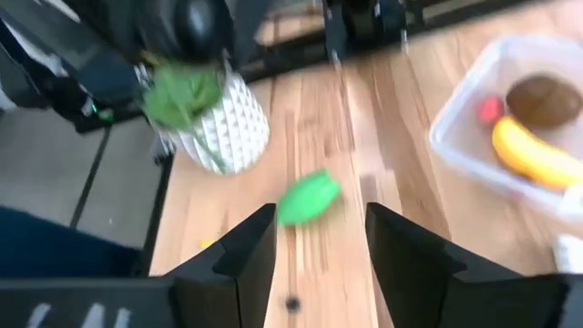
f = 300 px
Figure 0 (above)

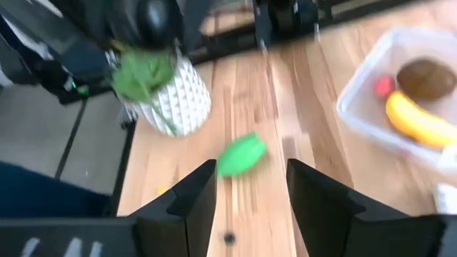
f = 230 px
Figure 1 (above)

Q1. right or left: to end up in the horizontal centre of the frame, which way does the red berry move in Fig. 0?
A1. Left

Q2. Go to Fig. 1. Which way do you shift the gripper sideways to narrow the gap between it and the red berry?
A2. Right

